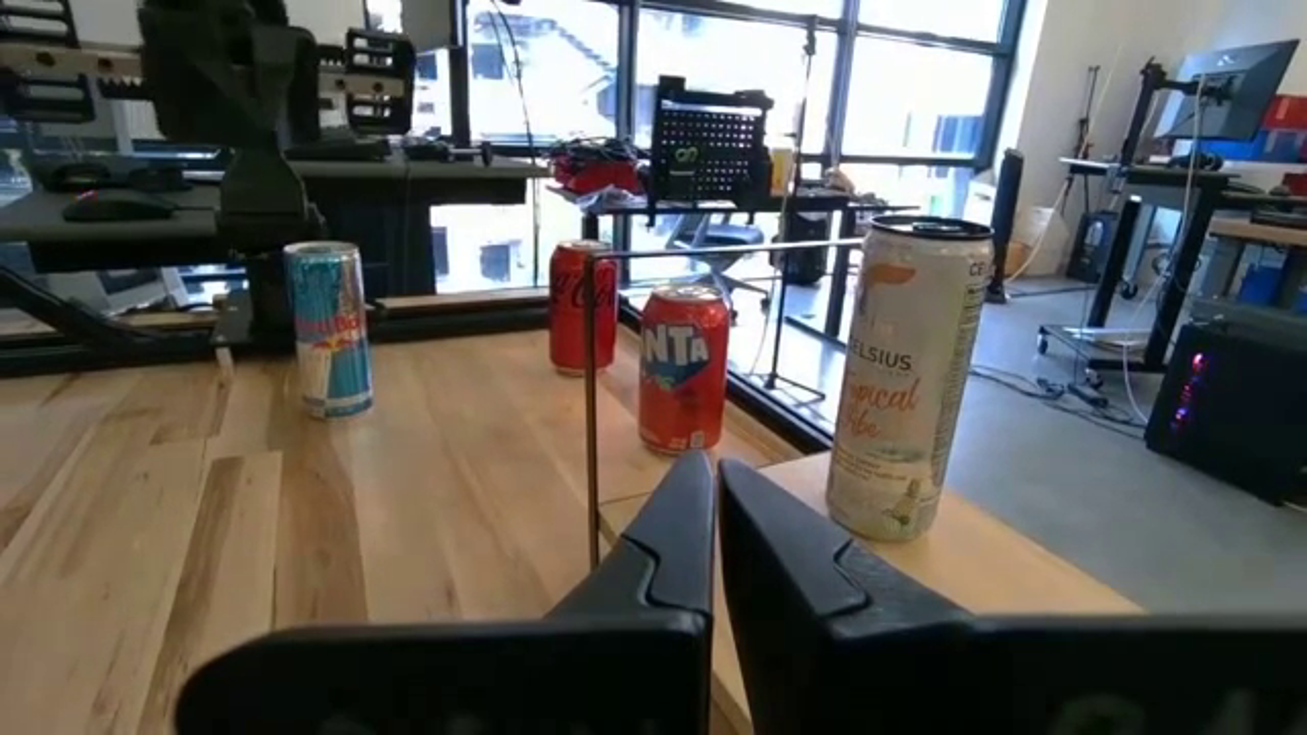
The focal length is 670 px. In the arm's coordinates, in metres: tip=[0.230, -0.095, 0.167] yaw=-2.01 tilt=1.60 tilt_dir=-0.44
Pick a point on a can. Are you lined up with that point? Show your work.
Can: at (928, 254)
Spot straight below the gripper: below the image
Gap right in the image ≈ 0.099 m
Gap up in the image ≈ 0.184 m
Image right, in the arm's axes = (cos(yaw), sin(yaw)) = (cos(-2.01), sin(-2.01)) = (-0.425, -0.905)
Image up, in the arm's axes = (-sin(yaw), cos(yaw)) = (0.905, -0.425)
Move = gap right × image right + gap up × image up = 0.099 × (-0.425, -0.905) + 0.184 × (0.905, -0.425) = (0.124, -0.168) m
Goal = tip + move = (0.230, -0.095) + (0.124, -0.168) = (0.354, -0.263) m
Distance to move = √(0.124² + (-0.168)²) = 0.209 m
Lined up (within 0.02 m)? 0.209 ≥ 0.02, so no
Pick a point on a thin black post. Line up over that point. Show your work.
Thin black post: at (593, 411)
Spot straight below the gripper: below the image
Gap right in the image ≈ -0.043 m
Gap up in the image ≈ 0.214 m
Image right, in the arm's axes = (cos(yaw), sin(yaw)) = (cos(-2.01), sin(-2.01)) = (-0.425, -0.905)
Image up, in the arm's axes = (-sin(yaw), cos(yaw)) = (0.905, -0.425)
Move = gap right × image right + gap up × image up = -0.043 × (-0.425, -0.905) + 0.214 × (0.905, -0.425) = (0.212, -0.052) m
Goal = tip + move = (0.230, -0.095) + (0.212, -0.052) = (0.442, -0.147) m
Distance to move = √(0.212² + (-0.052)²) = 0.218 m
Lined up before the move (within 0.02 m)? 0.218 ≥ 0.02, so no
